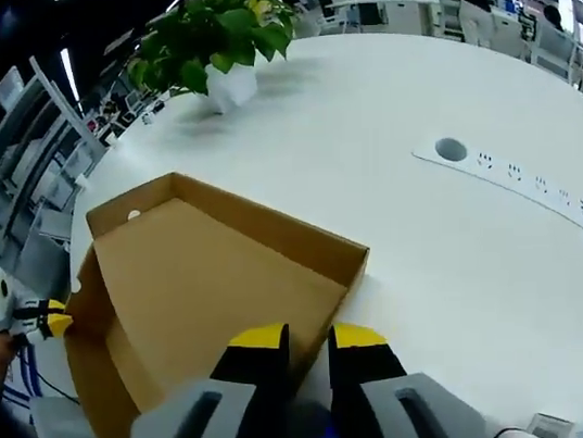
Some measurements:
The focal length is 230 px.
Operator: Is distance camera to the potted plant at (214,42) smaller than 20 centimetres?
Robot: no
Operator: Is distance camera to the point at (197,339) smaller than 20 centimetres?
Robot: yes
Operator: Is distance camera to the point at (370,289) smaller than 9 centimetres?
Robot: no
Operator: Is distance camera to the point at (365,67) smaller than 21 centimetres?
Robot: no
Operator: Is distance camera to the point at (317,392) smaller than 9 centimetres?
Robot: no
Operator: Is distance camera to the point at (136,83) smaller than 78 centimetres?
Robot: yes
